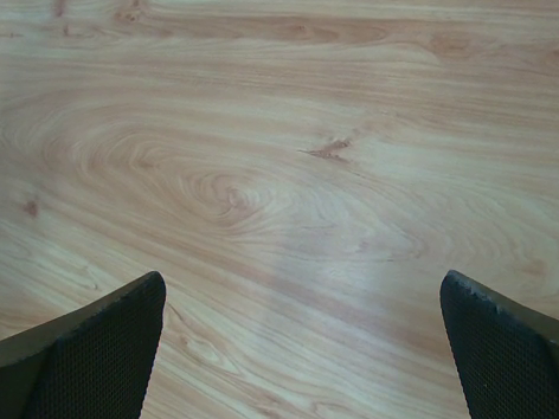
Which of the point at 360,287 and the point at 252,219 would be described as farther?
the point at 252,219

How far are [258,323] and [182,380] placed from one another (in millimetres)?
65

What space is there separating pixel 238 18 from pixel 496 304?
23.1cm

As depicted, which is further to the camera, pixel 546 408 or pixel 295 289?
pixel 295 289

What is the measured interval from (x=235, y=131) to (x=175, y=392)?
0.159m

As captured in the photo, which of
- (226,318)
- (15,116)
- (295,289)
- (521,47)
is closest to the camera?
(521,47)

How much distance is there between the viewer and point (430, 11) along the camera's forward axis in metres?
0.217

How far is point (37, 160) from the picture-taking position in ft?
1.229

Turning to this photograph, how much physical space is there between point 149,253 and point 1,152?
0.201 metres

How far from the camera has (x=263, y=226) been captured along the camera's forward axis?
25.4 cm

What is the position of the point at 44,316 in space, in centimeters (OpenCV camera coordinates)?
(-17.6, 8.1, 35.0)

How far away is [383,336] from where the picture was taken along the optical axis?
0.212 m

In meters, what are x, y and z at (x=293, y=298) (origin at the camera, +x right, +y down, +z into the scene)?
(0.007, 0.047, 0.239)

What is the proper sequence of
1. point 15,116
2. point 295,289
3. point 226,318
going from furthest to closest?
point 15,116, point 226,318, point 295,289

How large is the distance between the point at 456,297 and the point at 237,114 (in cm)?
17.7

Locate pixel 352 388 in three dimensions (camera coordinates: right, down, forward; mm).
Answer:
(35, 87, 217)

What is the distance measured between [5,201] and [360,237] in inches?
12.47

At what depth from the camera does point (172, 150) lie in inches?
11.70

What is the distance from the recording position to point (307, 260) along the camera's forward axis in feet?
0.779

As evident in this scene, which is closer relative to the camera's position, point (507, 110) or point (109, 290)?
point (507, 110)

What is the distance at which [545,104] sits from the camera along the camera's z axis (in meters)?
0.186

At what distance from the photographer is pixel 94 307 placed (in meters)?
0.118

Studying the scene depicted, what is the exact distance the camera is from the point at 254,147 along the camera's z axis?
10.38 inches
